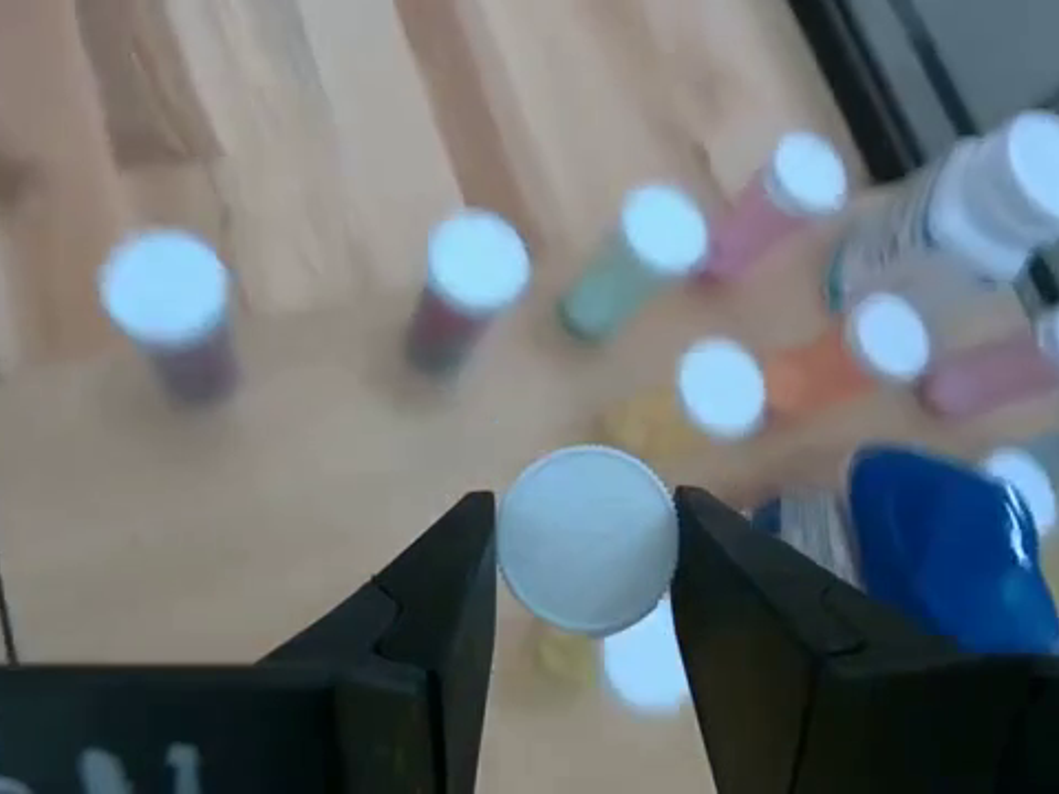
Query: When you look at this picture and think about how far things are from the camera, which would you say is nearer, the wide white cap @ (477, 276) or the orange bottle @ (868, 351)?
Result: The wide white cap.
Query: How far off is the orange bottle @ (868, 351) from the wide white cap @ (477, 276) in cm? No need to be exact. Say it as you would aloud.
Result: Twelve centimetres.
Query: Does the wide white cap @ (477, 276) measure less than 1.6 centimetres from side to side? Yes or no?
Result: No.
